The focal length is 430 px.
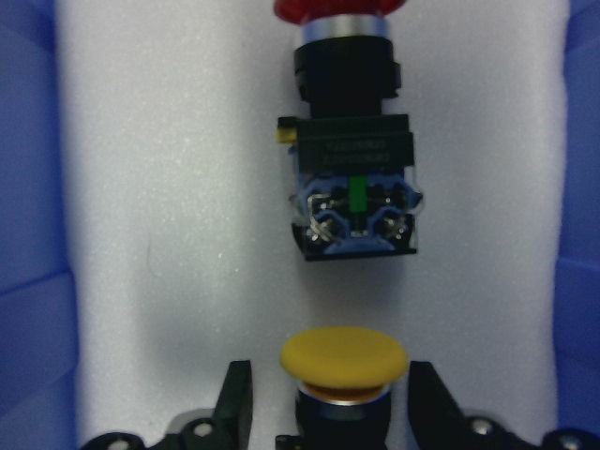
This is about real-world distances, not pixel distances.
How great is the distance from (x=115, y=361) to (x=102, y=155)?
0.071 m

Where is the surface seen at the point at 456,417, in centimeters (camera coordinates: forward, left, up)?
(11.0, -3.9, -4.8)

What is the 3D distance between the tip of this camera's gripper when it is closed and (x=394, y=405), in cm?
2.2

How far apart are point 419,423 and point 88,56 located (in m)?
0.154

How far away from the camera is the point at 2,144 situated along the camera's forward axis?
11.7 centimetres

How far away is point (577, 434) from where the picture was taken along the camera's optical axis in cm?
10.1

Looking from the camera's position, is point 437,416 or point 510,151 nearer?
point 437,416

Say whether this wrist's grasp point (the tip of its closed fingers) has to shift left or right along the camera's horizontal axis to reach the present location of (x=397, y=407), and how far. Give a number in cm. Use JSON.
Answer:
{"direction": "right", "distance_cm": 2.2}

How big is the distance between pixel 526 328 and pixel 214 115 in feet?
0.440

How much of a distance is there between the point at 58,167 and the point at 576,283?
17.7 centimetres

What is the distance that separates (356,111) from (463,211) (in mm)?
60

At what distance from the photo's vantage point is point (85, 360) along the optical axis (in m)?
0.149

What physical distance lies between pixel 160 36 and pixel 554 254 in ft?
0.513

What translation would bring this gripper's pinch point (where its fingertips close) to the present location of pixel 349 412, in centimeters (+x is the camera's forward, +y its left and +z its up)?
(-4.2, 0.0, 0.7)

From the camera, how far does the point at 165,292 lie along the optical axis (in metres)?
0.150

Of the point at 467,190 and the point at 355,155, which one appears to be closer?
the point at 355,155

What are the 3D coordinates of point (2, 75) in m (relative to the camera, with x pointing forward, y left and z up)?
(0.118, 0.082, 0.041)

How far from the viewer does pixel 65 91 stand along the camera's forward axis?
143mm

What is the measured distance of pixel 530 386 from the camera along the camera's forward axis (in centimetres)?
15.9

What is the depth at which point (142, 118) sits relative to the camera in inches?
5.73

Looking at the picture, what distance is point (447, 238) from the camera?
154 millimetres

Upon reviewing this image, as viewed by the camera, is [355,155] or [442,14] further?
[442,14]

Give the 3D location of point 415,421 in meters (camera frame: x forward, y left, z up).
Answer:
(0.127, -0.033, -0.057)

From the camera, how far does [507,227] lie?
0.155m
